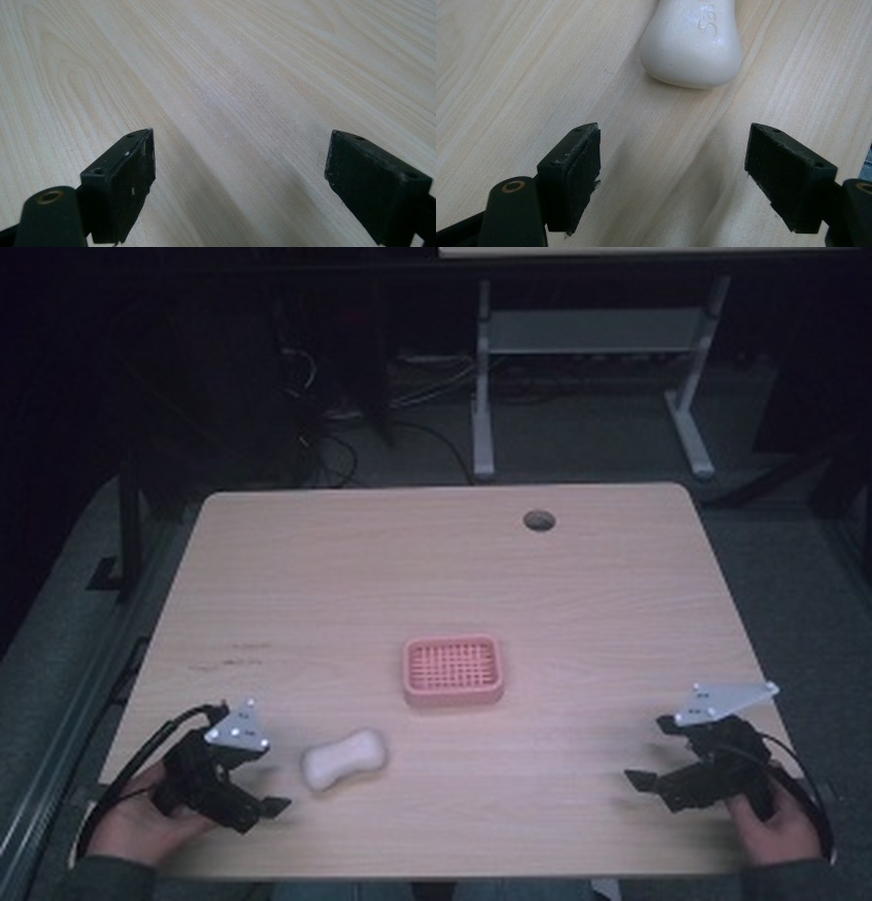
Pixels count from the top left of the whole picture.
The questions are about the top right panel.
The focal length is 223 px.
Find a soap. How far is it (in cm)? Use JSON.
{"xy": [692, 43], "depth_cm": 10.4}
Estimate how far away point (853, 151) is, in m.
0.13
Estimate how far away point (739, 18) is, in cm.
13.9
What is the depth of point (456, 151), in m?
0.12
